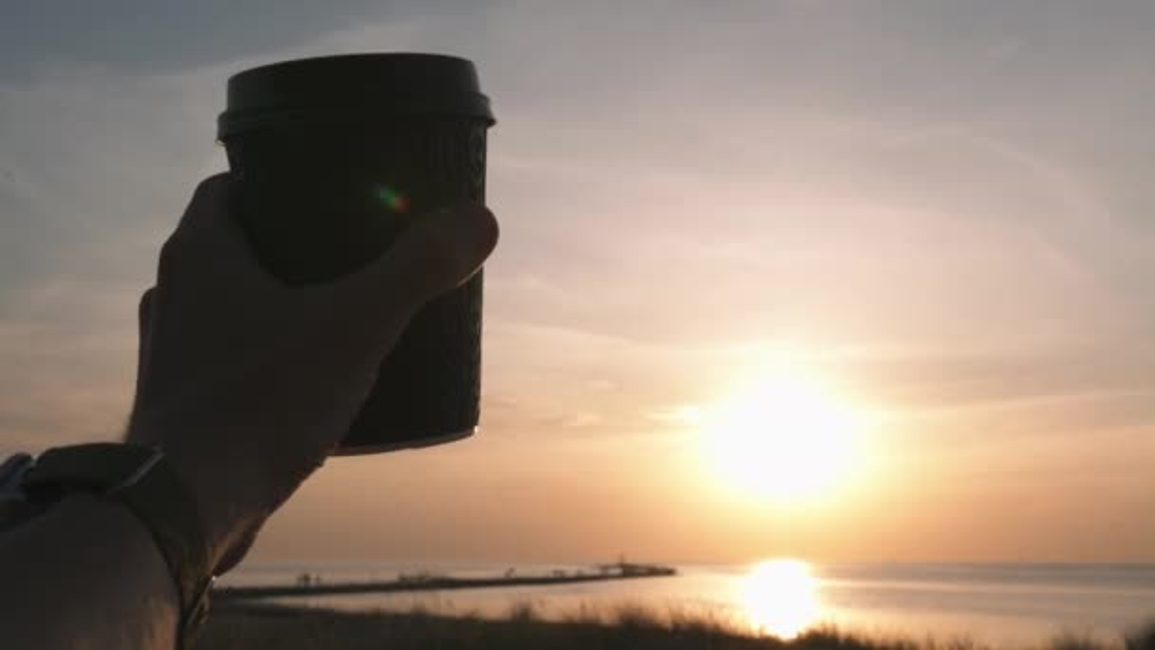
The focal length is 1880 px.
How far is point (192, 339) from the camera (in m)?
0.533
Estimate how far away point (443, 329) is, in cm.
60.9
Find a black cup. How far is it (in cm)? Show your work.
Location: (359, 202)
Edge pixels: (321, 57), (439, 441)
Apparent size = √((439 - 321)² + (441 - 57)²) = 402 px
Actual size ≈ 12.6 cm
Depth = focal length · actual size / apparent size = 1880 · 12.6 / 402 = 58.9 cm
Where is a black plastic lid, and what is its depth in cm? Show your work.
Location: (352, 90)
Edge pixels: (228, 97), (477, 82)
Apparent size = √((477 - 228)² + (97 - 82)²) = 249 px
Actual size ≈ 7.8 cm
Depth = focal length · actual size / apparent size = 1880 · 7.8 / 249 = 58.9 cm
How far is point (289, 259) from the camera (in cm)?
57.3
